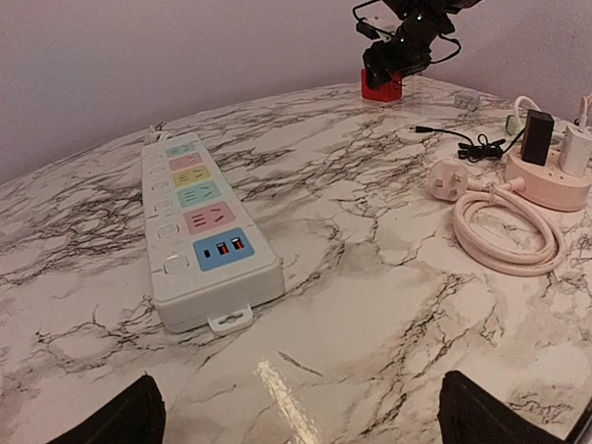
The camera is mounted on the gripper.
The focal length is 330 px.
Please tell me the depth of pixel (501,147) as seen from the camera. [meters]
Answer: Roughly 0.380 meters.
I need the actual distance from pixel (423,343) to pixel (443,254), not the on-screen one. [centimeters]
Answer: Roughly 8.2 centimeters.
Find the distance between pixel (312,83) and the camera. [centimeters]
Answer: Roughly 74.6 centimeters.
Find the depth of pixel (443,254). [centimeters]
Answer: Roughly 22.4 centimeters.
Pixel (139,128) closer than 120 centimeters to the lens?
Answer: Yes.
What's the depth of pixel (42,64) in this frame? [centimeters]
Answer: Roughly 44.5 centimeters.
